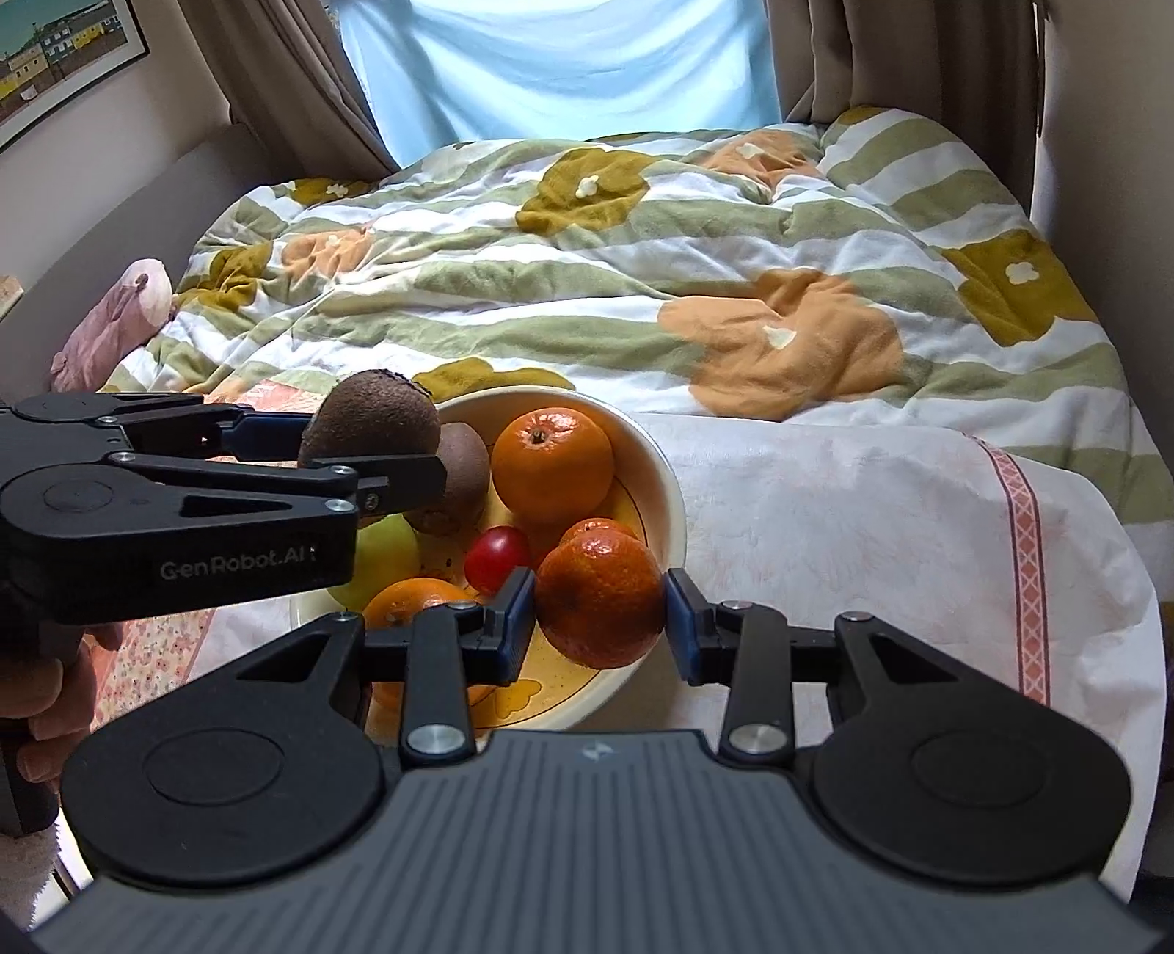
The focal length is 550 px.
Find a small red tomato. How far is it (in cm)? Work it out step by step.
Position in the image: (503, 548)
Edges: (468, 580), (524, 534)
Size in the image = √((524 − 468)² + (580 − 534)²) = 72 px
True size ≈ 3.4 cm
Distance = focal length × true size ÷ size in the image = 550 × 3.4 ÷ 72 = 26.0 cm
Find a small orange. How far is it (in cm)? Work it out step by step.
Position in the image: (552, 465)
Edges: (491, 466), (613, 466)
Size in the image = 613 − 491 = 122 px
True size ≈ 5.9 cm
Distance = focal length × true size ÷ size in the image = 550 × 5.9 ÷ 122 = 26.6 cm
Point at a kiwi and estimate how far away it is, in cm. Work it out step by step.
Position in the image: (462, 452)
Edges: (433, 535), (476, 433)
Size in the image = √((476 − 433)² + (535 − 433)²) = 111 px
True size ≈ 5.9 cm
Distance = focal length × true size ÷ size in the image = 550 × 5.9 ÷ 111 = 29.2 cm
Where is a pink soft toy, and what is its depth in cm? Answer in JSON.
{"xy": [132, 312], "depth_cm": 82.8}
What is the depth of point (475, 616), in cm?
10.2
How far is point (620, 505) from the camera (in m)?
0.270
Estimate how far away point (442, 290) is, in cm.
81.2
